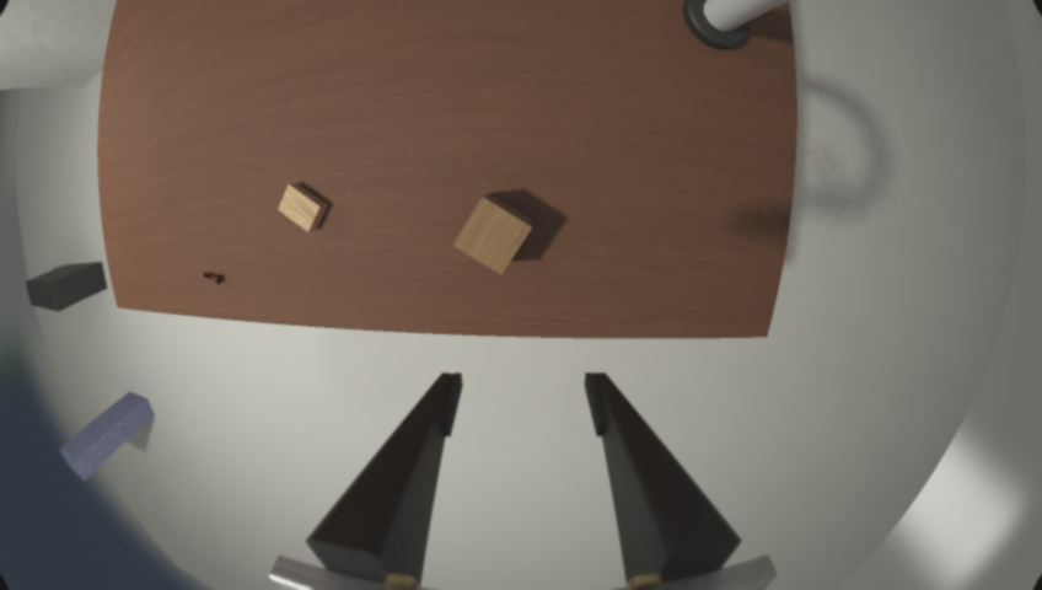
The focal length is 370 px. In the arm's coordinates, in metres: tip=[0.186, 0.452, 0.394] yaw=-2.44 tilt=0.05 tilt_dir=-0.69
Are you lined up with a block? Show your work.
Block: pixel (493, 234)
Where the gripper would land: (525, 230)
Error right in the image ≈ -0.032 m
Error up in the image ≈ 0.005 m
Image right, in the arm's axes = (cos(yaw), sin(yaw)) = (cos(-2.44), sin(-2.44)) = (-0.764, -0.645)
Image up, in the arm's axes = (-sin(yaw), cos(yaw)) = (0.645, -0.764)
Move = error right × image right + error up × image up = -0.032 × (-0.764, -0.645) + 0.005 × (0.645, -0.764) = (0.028, 0.017) m
Goal = tip + move = (0.186, 0.452) + (0.028, 0.017) = (0.214, 0.469) m
Length of the move = √(0.028² + 0.017²) = 0.033 m
Lined up (within 0.02 m)? 0.033 ≥ 0.02, so no
